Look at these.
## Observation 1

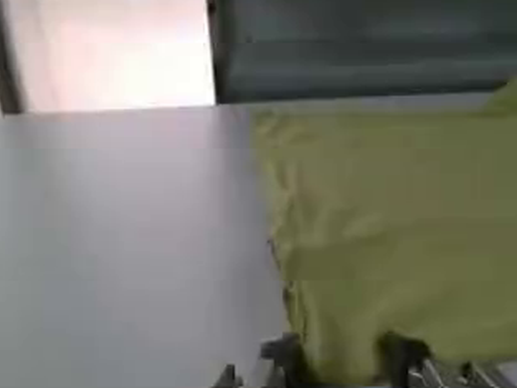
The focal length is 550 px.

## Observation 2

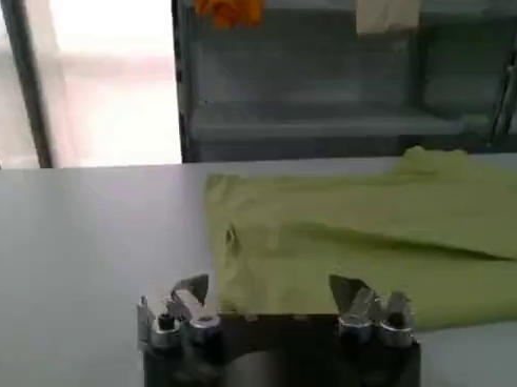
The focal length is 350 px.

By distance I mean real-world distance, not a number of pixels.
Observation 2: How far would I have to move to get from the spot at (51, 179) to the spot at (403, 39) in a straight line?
1409 millimeters.
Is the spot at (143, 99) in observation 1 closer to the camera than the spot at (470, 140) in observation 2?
No.
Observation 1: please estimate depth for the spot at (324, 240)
314 millimeters.
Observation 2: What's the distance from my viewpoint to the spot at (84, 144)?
1594 millimeters.
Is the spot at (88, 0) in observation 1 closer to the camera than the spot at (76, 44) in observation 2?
No.
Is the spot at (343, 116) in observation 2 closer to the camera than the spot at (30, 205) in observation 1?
No.
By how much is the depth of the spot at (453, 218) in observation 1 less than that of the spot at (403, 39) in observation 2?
1072 millimeters.
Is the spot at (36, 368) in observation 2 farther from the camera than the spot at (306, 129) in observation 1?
No.
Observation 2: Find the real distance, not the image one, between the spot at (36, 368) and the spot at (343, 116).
1179 millimeters.
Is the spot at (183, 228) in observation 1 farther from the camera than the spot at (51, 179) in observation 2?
No.
